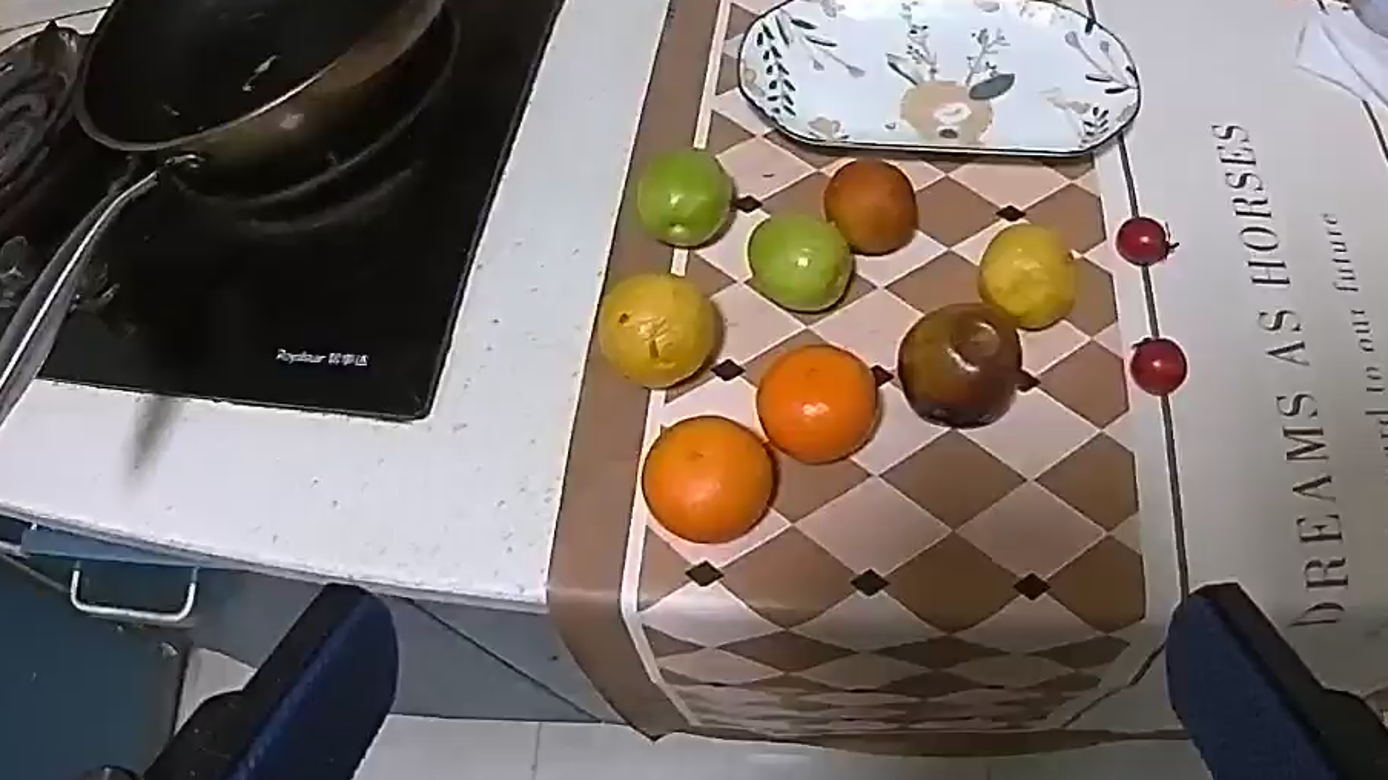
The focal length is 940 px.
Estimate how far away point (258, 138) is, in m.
0.485
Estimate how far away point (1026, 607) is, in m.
0.448
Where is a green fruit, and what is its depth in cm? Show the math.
Location: (800, 260)
Edge pixels: (748, 264), (852, 264)
Apparent size = 852 − 748 = 104 px
Physical size ≈ 5.9 cm
Depth = focal length × physical size / apparent size = 940 × 5.9 / 104 = 53.3 cm
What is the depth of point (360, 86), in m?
0.512
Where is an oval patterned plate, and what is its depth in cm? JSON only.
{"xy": [877, 65], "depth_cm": 65.1}
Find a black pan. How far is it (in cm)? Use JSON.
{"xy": [254, 45], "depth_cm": 62.9}
